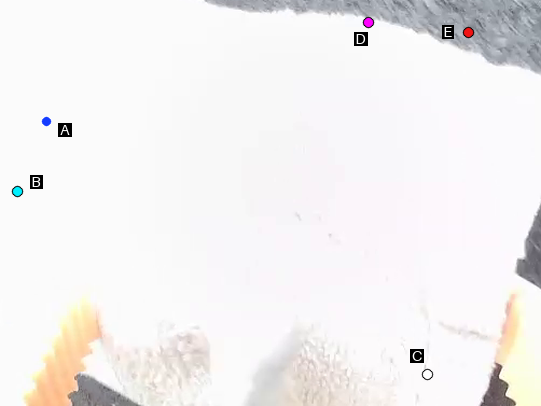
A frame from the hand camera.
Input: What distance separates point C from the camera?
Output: It's 10.9 cm away.
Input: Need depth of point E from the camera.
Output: Approximately 11.6 cm.
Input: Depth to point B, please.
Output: Estimated at 19.3 cm.
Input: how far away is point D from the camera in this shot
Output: Close to 12.7 cm.
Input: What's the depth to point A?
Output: The camera is 18.7 cm from point A.
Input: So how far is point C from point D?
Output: Around 7.7 cm.
